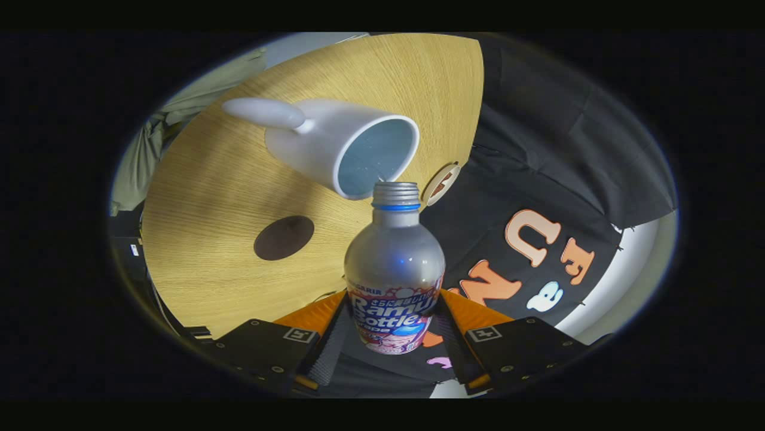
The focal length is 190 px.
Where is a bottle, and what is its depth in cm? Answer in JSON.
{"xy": [394, 255], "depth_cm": 10.1}
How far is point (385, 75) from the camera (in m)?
0.153
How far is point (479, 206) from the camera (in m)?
0.767
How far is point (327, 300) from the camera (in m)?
0.120
